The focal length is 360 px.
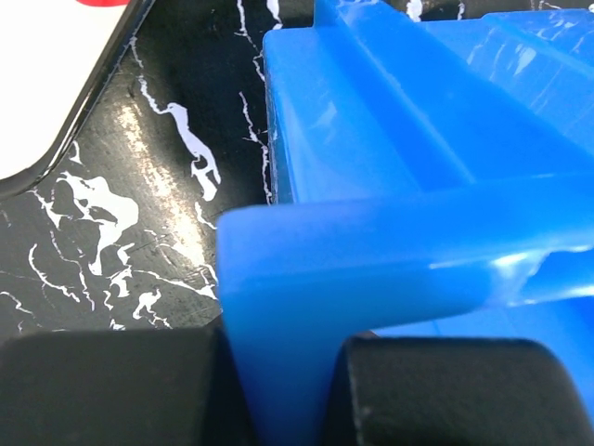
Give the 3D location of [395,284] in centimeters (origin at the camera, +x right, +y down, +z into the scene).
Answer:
(1.4, 0.8, 5.0)

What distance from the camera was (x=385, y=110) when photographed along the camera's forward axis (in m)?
0.09

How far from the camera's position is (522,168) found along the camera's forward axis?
65mm

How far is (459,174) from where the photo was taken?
0.210ft

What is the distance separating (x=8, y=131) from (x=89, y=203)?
0.149 ft

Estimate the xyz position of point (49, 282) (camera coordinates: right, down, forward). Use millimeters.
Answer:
(-133, 30, 191)

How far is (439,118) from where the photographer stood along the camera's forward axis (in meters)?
0.08

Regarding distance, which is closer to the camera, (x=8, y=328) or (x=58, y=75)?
(x=58, y=75)

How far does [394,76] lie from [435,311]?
0.06 meters

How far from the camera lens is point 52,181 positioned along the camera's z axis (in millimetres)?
169

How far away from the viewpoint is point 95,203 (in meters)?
0.18

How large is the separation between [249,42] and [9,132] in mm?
107

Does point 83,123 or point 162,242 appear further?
point 162,242

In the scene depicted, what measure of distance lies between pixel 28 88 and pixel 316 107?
0.12 meters

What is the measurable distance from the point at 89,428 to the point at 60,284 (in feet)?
0.63

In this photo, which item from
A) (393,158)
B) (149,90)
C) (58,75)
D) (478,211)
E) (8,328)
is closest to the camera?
(478,211)

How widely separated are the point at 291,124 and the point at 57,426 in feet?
0.24

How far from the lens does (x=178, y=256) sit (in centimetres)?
20.6

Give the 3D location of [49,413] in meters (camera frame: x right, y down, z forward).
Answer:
(-0.025, 0.019, 0.036)

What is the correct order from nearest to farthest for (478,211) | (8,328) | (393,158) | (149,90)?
(478,211) < (393,158) < (149,90) < (8,328)

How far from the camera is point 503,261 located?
51 millimetres

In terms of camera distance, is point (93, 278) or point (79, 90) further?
point (93, 278)

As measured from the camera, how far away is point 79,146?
0.544ft
